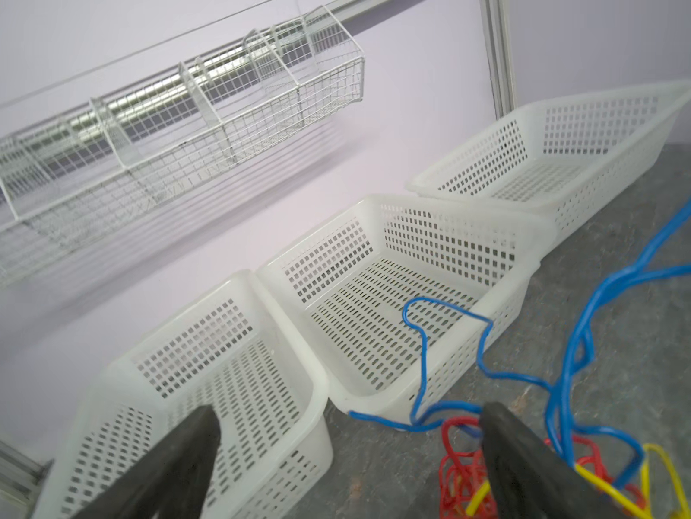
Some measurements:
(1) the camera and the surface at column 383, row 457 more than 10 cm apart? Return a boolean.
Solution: true
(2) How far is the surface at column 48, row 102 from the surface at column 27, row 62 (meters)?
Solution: 0.045 m
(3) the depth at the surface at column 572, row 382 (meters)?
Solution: 0.267 m
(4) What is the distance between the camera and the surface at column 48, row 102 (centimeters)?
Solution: 38.8 cm
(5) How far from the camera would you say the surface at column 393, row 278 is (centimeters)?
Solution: 48.1 cm
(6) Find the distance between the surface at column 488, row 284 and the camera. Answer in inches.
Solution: 14.8 in
